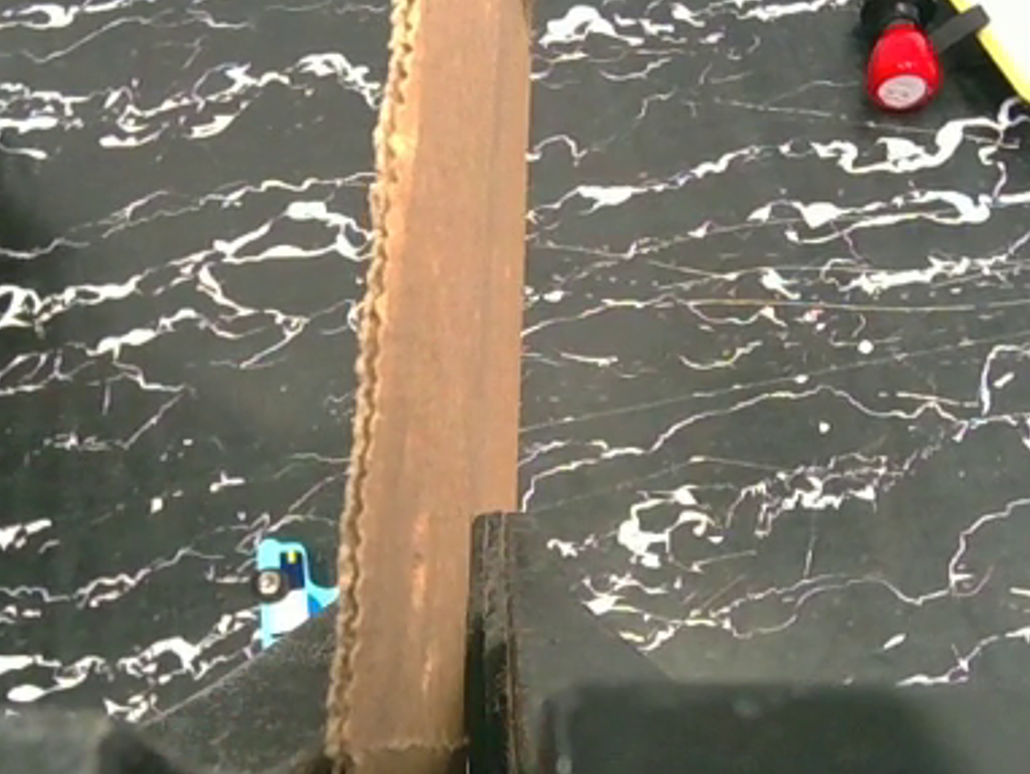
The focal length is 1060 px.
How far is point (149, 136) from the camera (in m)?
0.609
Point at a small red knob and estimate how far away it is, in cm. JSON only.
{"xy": [904, 76], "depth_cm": 54.6}
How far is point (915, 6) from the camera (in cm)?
56.4
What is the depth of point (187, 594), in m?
0.483
